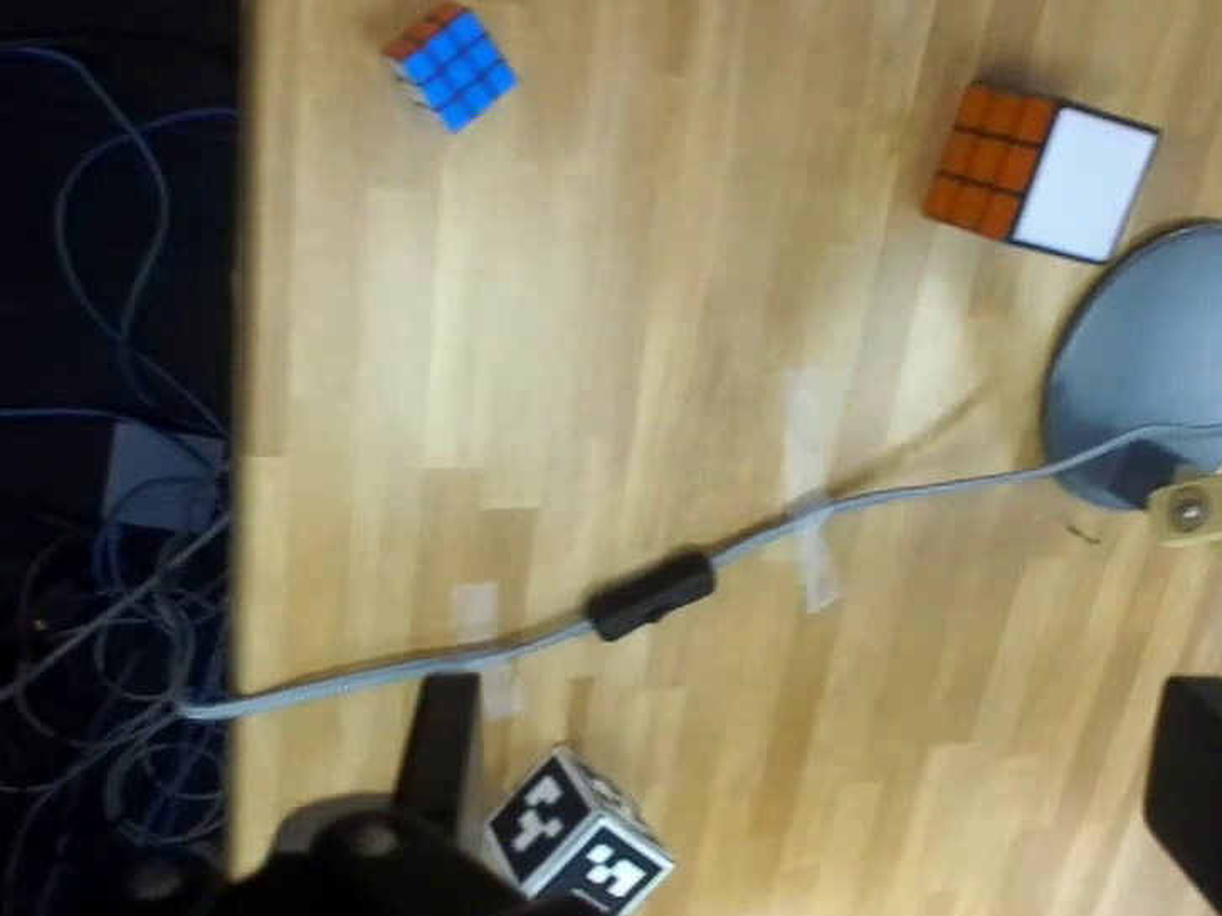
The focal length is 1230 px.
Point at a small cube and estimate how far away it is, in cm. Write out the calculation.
Position in the image: (1042, 163)
Endpoints: (946, 144), (1132, 201)
Apparent span = sqrt((1132 - 946)^2 + (201 - 144)^2) = 195 px
Real span ≈ 7.7 cm
Distance = focal length * real span / apparent span = 1230 * 7.7 / 195 = 48.6 cm
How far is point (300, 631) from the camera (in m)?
0.512
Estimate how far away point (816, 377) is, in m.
0.545
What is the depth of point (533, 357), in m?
0.494
